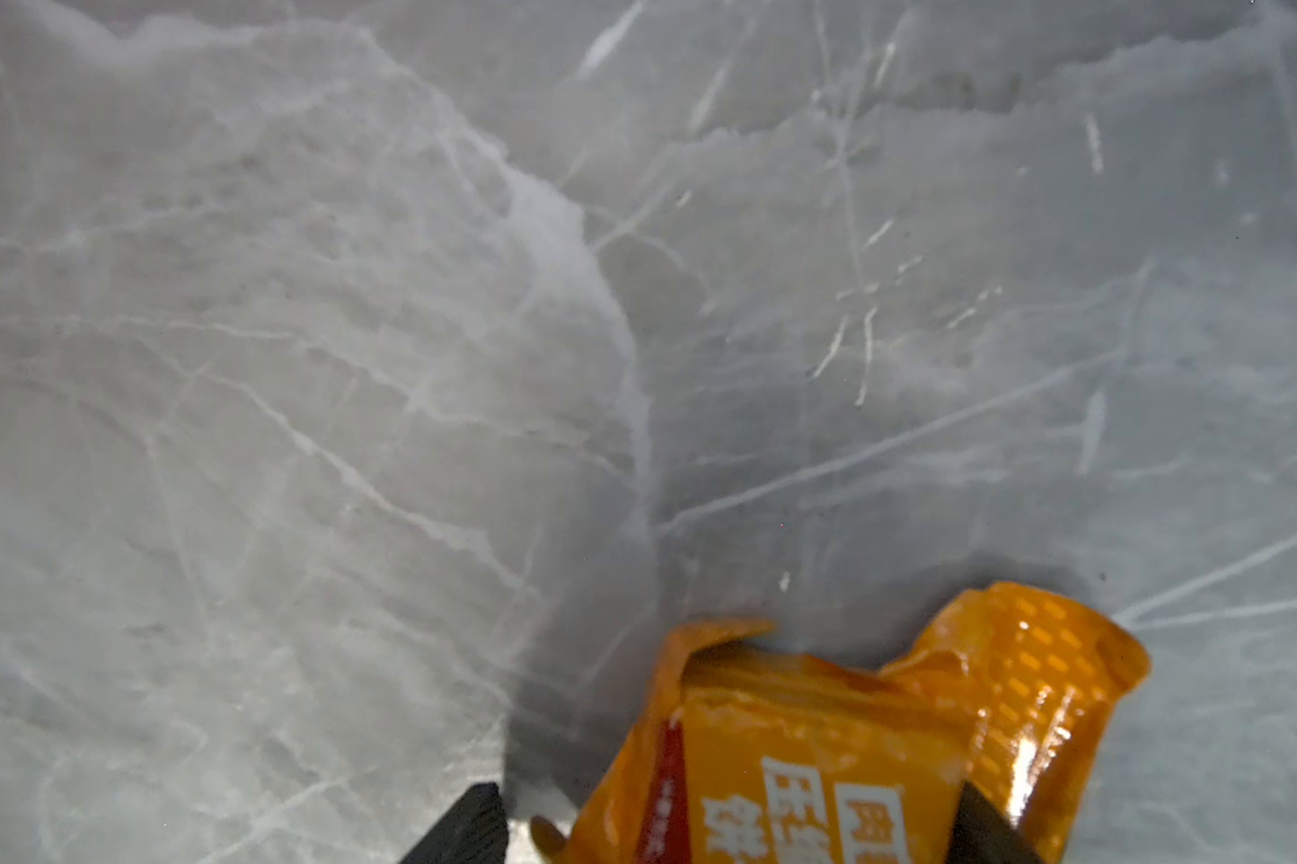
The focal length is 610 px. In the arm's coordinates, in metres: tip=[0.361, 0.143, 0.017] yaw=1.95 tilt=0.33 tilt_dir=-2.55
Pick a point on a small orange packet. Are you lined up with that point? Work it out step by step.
Small orange packet: at (764, 824)
Where the gripper would land: (710, 815)
Error right in the picture ≈ 0.008 m
Error up in the picture ≈ 0.010 m
Picture right, in the arm's axes = (cos(yaw), sin(yaw)) = (cos(1.95), sin(1.95)) = (-0.370, 0.929)
Picture up, in the arm's axes = (-sin(yaw), cos(yaw)) = (-0.929, -0.370)
Move = error right × picture right + error up × picture up = 0.008 × (-0.370, 0.929) + 0.010 × (-0.929, -0.370) = (-0.012, 0.004) m
Target = tip + move = (0.361, 0.143) + (-0.012, 0.004) = (0.349, 0.147) m
Distance to move = √((-0.012)² + 0.004²) = 0.013 m
Lined up (within 0.02 m)? 0.013 < 0.02, so yes
